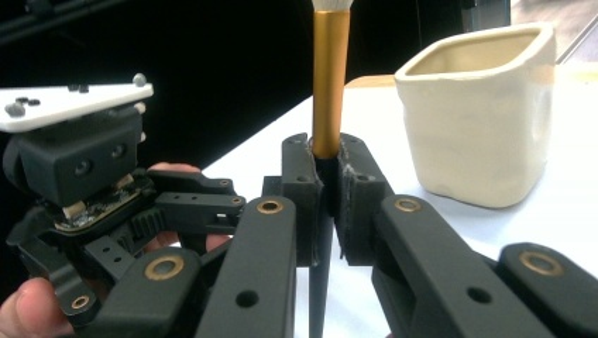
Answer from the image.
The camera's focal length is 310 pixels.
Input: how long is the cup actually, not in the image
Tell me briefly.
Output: 5.2 inches, roughly.
